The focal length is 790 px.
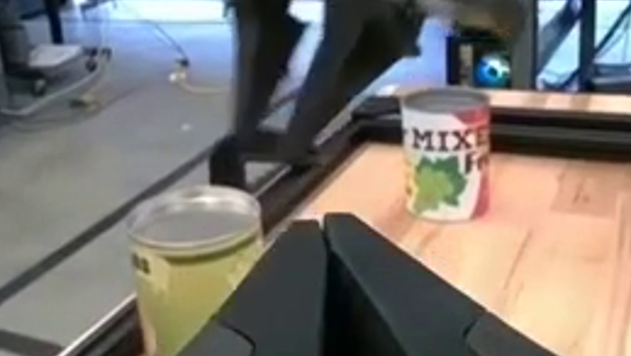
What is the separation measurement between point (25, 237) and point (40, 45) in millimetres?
2239

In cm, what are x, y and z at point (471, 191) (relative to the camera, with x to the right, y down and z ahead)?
(11.2, 0.9, 59.3)

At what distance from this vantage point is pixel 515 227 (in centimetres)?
58.2

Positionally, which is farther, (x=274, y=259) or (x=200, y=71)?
(x=200, y=71)

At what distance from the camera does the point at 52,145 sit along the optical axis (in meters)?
3.495

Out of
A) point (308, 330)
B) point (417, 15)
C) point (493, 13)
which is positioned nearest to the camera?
point (308, 330)

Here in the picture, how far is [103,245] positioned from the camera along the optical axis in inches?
100.40

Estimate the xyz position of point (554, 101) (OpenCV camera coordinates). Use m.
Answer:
(0.245, -0.081, 0.838)

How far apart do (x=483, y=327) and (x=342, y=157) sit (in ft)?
2.097

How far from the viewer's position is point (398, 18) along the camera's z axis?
34.4cm

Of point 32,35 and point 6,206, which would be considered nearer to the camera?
point 6,206

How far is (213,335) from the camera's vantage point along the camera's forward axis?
0.071 metres

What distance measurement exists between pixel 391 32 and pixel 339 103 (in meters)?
0.040

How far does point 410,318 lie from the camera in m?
0.076

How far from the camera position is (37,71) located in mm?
4100

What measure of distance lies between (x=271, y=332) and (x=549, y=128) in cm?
69.3

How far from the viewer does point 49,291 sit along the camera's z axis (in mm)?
2275

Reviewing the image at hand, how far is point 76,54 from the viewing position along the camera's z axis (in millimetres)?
4309

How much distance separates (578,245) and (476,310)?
19.76 inches

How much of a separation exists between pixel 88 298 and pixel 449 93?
1.829 meters

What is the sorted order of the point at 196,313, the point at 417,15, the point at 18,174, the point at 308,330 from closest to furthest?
the point at 308,330, the point at 417,15, the point at 196,313, the point at 18,174

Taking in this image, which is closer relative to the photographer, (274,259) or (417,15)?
(274,259)

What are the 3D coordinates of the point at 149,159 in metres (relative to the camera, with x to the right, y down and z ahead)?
(-0.698, -0.078, 3.262)
